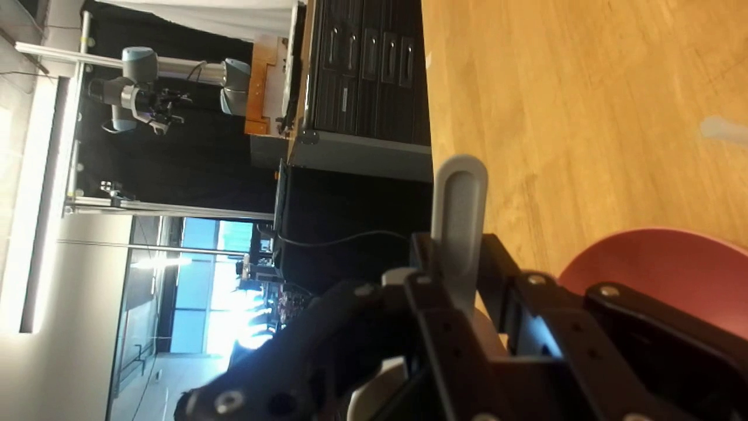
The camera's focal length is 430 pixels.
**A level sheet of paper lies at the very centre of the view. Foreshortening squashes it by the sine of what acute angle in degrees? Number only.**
16

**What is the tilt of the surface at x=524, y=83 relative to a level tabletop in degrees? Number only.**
0

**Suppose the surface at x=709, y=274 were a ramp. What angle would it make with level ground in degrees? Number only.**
56

